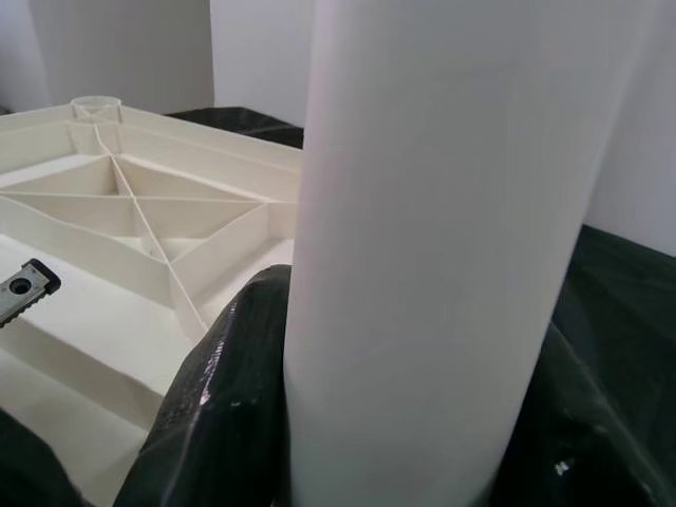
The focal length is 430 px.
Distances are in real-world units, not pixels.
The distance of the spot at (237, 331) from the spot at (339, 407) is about 0.7 inches.
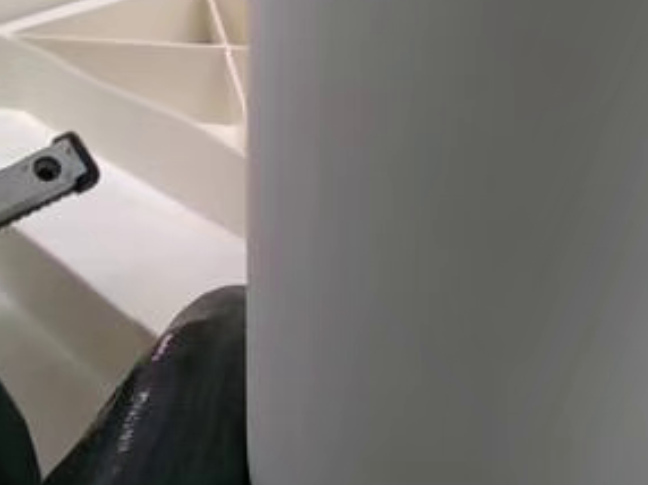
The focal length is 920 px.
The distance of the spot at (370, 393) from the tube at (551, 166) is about 0.7 inches.
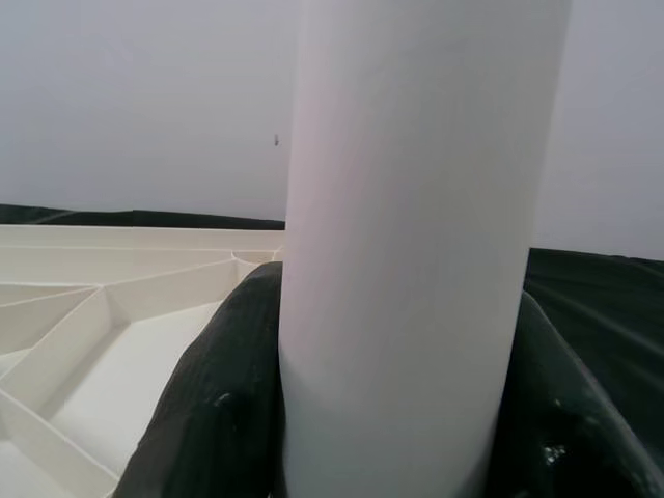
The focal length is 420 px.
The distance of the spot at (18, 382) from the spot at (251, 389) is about 10.1 inches.
